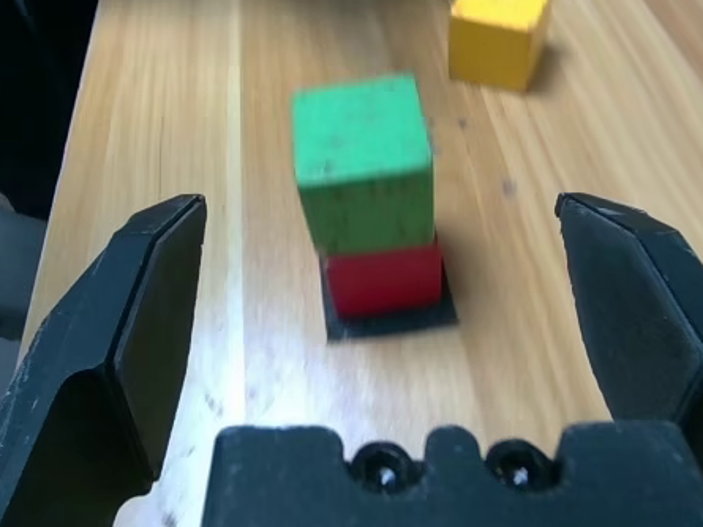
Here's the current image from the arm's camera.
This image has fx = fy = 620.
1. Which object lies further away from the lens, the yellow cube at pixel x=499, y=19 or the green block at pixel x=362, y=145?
Probably the yellow cube.
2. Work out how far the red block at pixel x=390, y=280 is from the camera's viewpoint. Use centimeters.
The red block at pixel x=390, y=280 sits about 21.6 centimeters away.
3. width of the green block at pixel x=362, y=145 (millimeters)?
About 38 millimeters across.
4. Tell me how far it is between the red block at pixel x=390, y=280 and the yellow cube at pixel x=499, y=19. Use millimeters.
Somewhere around 133 millimeters.
